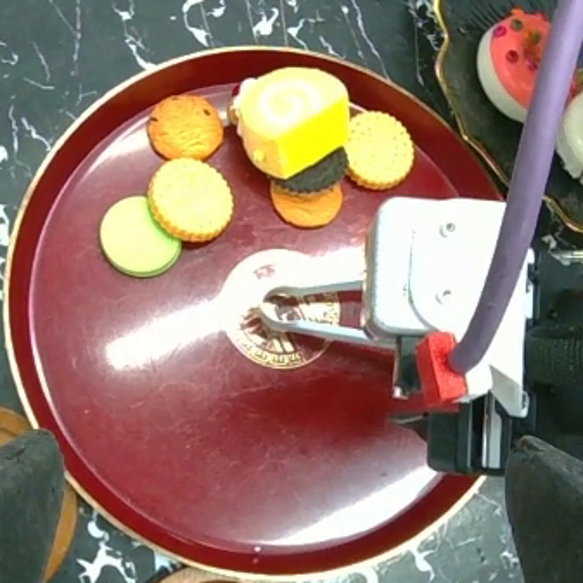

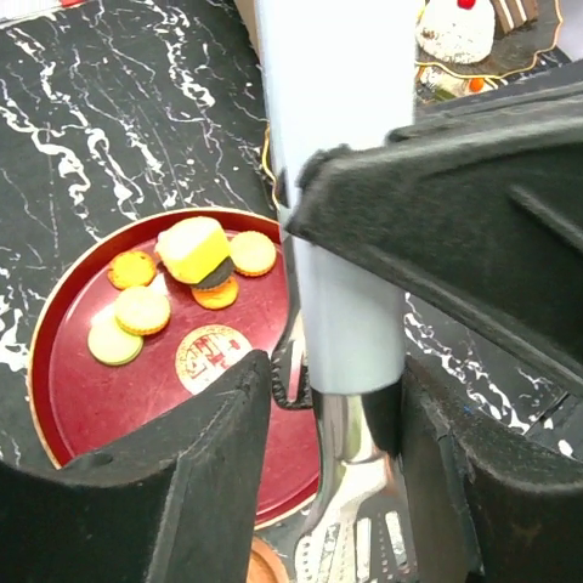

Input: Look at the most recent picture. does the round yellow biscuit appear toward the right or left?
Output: left
